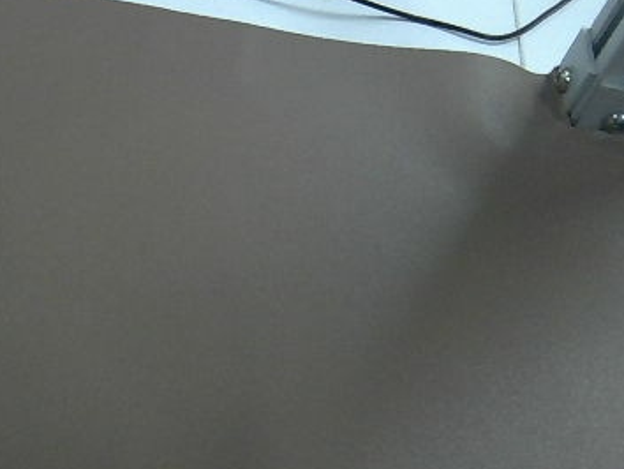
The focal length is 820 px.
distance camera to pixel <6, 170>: 27cm
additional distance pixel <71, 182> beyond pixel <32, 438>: 5cm
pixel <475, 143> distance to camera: 32cm
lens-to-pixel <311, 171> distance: 30cm
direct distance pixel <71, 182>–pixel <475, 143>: 15cm
